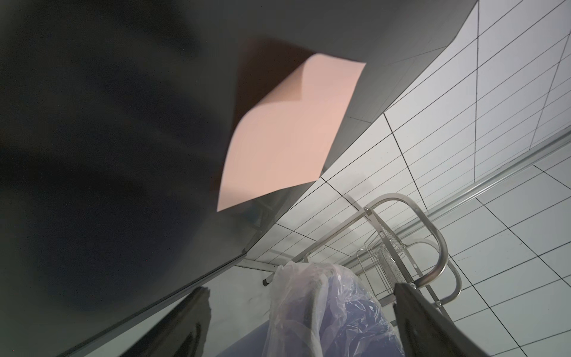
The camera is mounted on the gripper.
What's the distance to the spot at 188,266 from the camera position in metres? Number only.
0.145
Depth of the spot at 233,267 from the viewer in metres? Number only.
0.478
Pick the nearer of the spot at 140,311 and the spot at 191,324.
spot at 191,324
